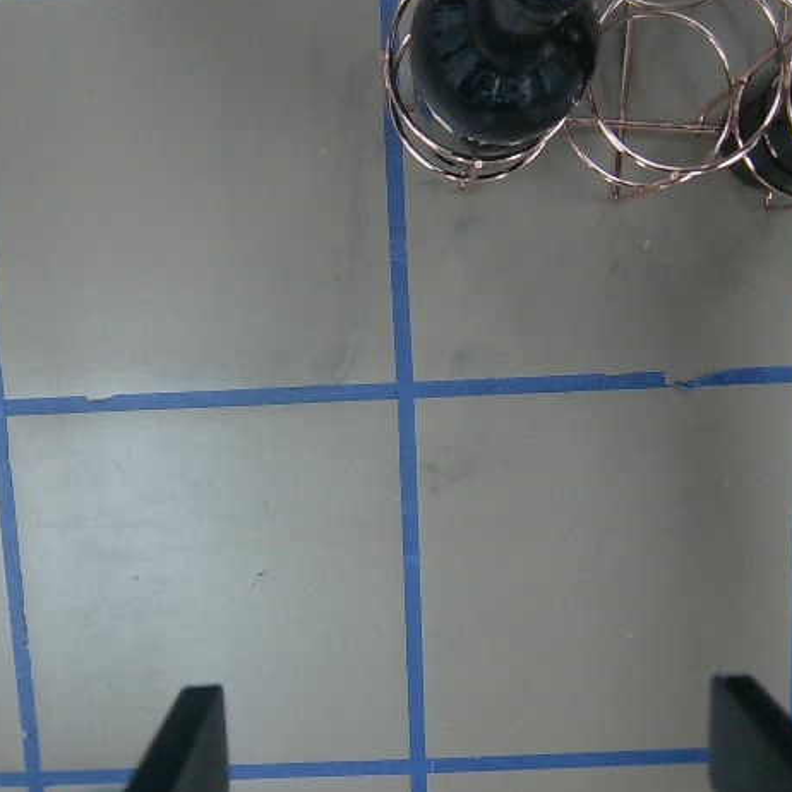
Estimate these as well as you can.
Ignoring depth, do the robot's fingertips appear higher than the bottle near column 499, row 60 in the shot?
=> No.
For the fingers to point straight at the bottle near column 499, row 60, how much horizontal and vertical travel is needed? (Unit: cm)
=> 2.1 centimetres to the right / 16.7 centimetres up.
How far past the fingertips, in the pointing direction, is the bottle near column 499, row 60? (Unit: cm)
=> About 13.2 centimetres.
